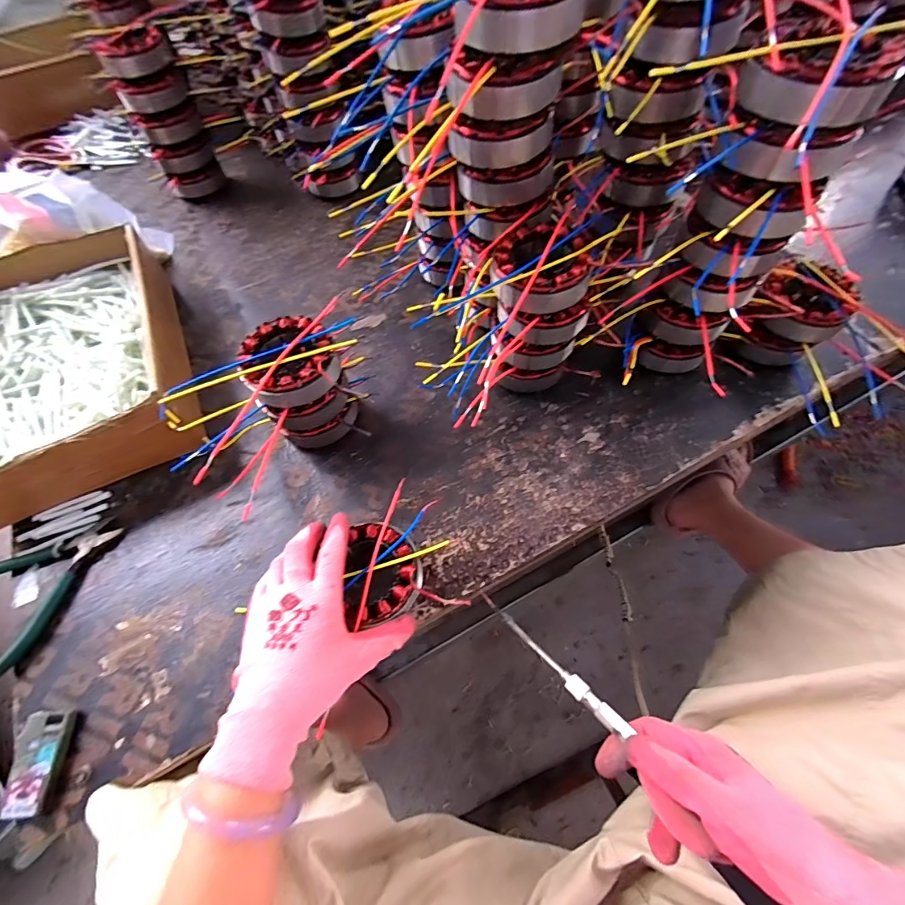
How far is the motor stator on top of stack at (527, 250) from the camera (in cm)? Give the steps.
Opposite edges: (490, 269), (592, 269)
Physical size ≈ 9.2 cm
Size in the image = 592 - 490 = 102 px
Focal length ≈ 430 px
Distance from the camera = focal length * physical size / size in the image = 430 * 9.2 / 102 = 38.8 cm
